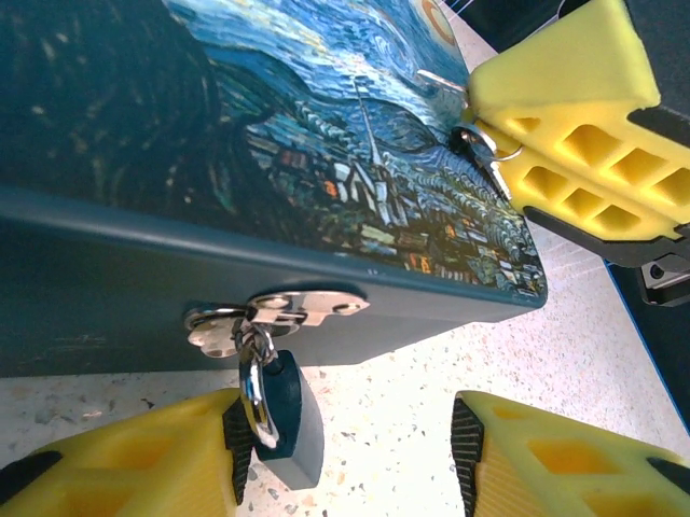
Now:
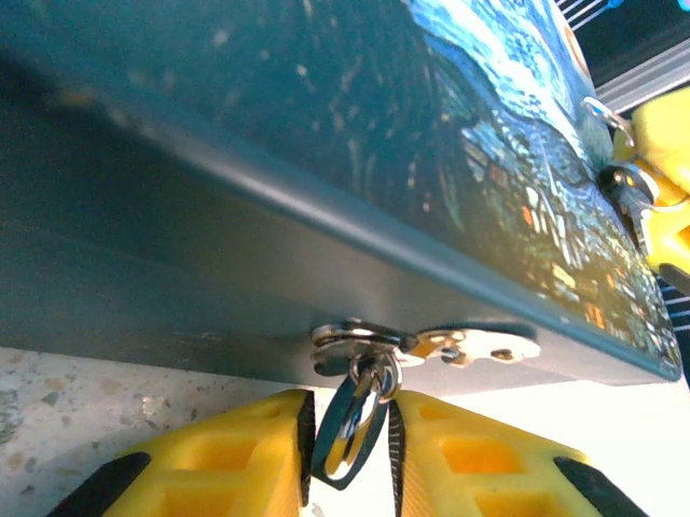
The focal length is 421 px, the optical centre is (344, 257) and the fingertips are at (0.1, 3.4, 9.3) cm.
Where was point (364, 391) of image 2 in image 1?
[247, 361]
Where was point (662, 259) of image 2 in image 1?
[523, 203]
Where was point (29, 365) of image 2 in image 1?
out of view
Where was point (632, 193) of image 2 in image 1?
[477, 149]
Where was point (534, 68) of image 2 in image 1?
[368, 50]
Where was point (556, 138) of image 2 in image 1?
[391, 112]
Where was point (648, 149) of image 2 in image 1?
[479, 108]
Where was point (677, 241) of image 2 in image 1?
[528, 185]
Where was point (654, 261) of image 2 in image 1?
[518, 206]
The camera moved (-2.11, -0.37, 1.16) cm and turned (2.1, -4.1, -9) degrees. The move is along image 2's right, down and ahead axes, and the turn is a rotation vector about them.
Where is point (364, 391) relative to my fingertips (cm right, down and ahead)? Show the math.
Same point in image 1: (247, 361)
Lens distortion: small
With the camera's turn undone = (247, 361) rotated by (-2.1, 4.1, 9) degrees = (261, 362)
Shift in x = 261 - 364 = -103 px
Pixels from centre = 261 - 344 = -83 px
Depth = (focal length * move right - pixels from centre * move ahead) / shift = (421 * (-2.11) - (-83) * 1.16) / (-103) = (-888.31 - (-96.28)) / (-103) = -792.03 / (-103) = 7.7 cm
Right of the camera = (x - centre x) * depth / focal length = (364 - 344) * 7.7 / 421 = 0.4 cm
Down from the camera = (y - centre y) * depth / focal length = (391 - 257) * 7.7 / 421 = 2.5 cm
From the fingertips = (right, down, depth) - fingertips = (0.4, 2.5, 7.7) - (0.1, 3.4, 9.3) = (0.3, -0.9, -1.6) cm
Between the fingers? maybe
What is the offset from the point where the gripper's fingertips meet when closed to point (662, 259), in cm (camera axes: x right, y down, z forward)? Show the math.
Same point in image 1: (523, 203)
Lens distortion: small
With the camera's turn undone = (523, 203) rotated by (-2.1, 4.1, 9) degrees = (564, 249)
Shift in x = 564 - 662 = -98 px
Pixels from centre = 564 - 344 = 220 px
Depth = (focal length * move right - pixels from centre * move ahead) / shift = (421 * (-2.11) - 220 * 1.16) / (-98) = (-888.31 - 255.2) / (-98) = -1143.51 / (-98) = 11.7 cm
Right of the camera = (x - centre x) * depth / focal length = (662 - 344) * 11.7 / 421 = 8.8 cm
Down from the camera = (y - centre y) * depth / focal length = (259 - 257) * 11.7 / 421 = 0.1 cm
From the fingertips = (right, down, depth) - fingertips = (8.8, 0.1, 11.7) - (0.1, 3.4, 9.3) = (8.7, -3.3, 2.4) cm
Between the fingers? no
